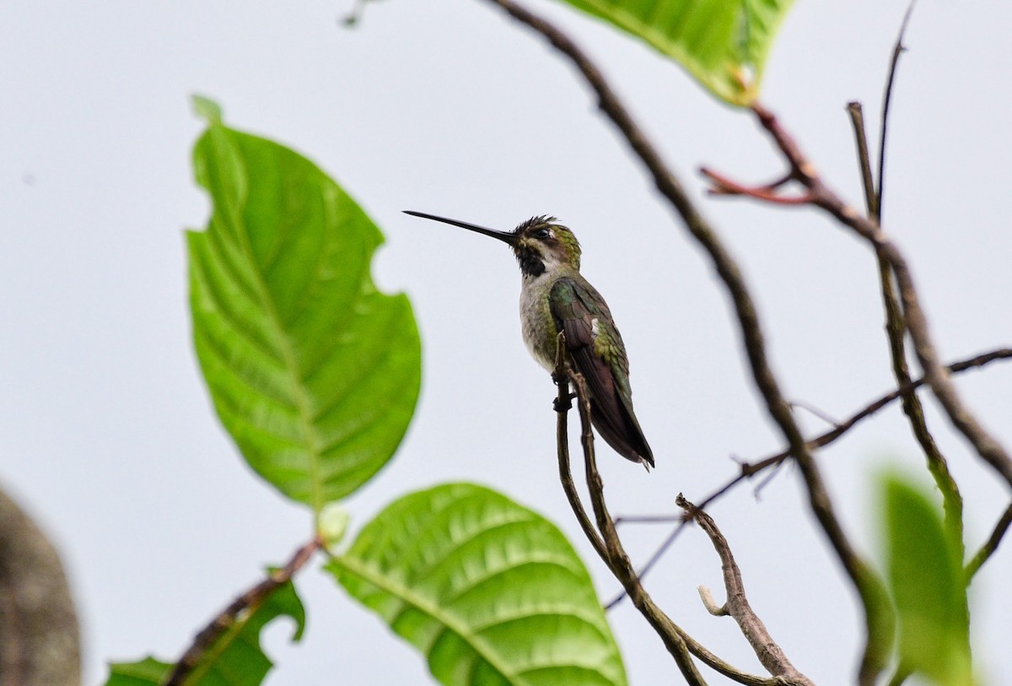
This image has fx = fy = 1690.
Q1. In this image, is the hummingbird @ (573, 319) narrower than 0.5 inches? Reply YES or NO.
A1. NO

